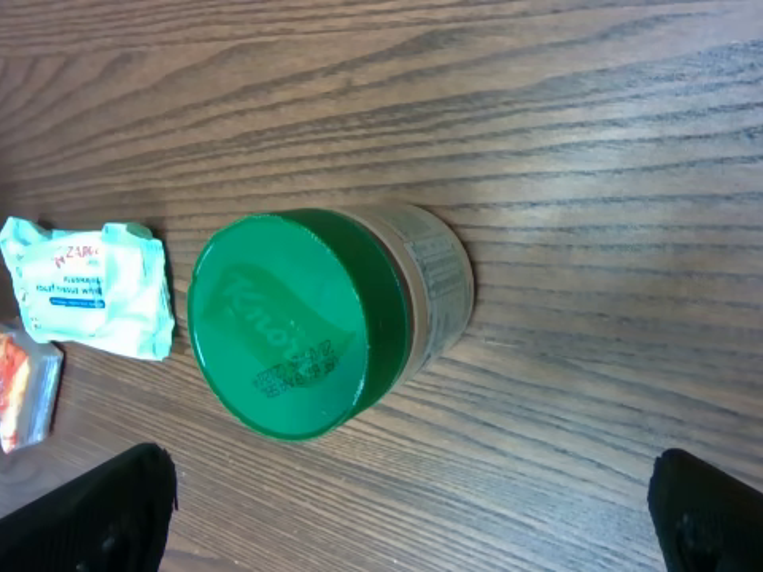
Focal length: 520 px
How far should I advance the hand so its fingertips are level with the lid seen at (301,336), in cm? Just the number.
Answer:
4.8
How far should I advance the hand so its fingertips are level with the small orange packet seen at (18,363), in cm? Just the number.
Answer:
19.6
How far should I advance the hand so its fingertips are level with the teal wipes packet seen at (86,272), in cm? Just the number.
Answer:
17.7
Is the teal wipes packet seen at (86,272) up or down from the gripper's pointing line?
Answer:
down
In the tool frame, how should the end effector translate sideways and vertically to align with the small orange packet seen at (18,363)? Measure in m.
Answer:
0.249 left and 0.106 down
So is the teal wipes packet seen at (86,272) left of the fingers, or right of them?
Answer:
left
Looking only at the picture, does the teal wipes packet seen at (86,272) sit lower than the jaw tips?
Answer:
no
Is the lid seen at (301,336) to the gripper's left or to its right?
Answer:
left
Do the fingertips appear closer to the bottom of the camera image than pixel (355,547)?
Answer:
no
